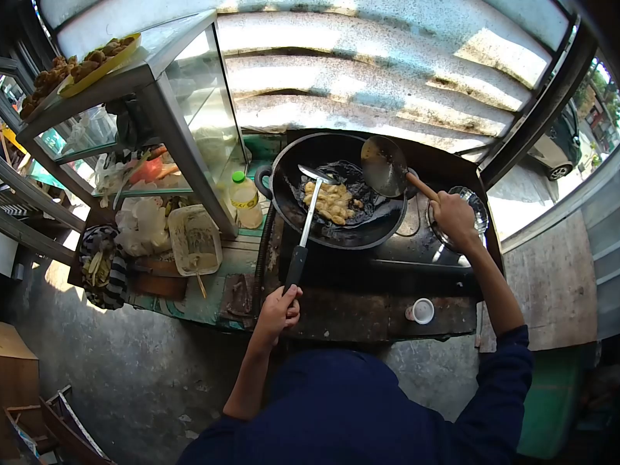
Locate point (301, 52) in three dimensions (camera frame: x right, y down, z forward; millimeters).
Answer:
(-11, -437, 455)

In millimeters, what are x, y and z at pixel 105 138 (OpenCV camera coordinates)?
(-673, -327, 526)

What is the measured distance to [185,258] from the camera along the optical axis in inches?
26.00

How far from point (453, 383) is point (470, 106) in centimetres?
166.1

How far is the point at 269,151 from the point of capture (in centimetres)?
84.7

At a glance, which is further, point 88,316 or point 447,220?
point 88,316

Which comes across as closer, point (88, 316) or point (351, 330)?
point (351, 330)

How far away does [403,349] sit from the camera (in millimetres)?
1317

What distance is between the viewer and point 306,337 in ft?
2.075

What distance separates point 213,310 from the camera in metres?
0.639

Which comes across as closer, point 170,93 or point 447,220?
point 170,93

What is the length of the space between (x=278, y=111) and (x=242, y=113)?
0.109m

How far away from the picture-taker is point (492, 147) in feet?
2.124

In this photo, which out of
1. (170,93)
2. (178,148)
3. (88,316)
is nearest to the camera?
(170,93)

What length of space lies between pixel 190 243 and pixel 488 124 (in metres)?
1.047

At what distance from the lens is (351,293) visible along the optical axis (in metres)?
0.687

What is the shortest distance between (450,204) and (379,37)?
1.301ft

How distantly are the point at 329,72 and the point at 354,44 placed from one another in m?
0.108

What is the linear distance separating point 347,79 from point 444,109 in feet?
0.968

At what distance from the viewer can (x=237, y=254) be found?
71.7 centimetres

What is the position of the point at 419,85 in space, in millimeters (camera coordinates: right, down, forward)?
(292, -384, 487)

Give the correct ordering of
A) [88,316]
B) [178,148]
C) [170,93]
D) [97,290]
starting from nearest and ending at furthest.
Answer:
[170,93] → [178,148] → [97,290] → [88,316]

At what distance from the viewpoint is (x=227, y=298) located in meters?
0.640
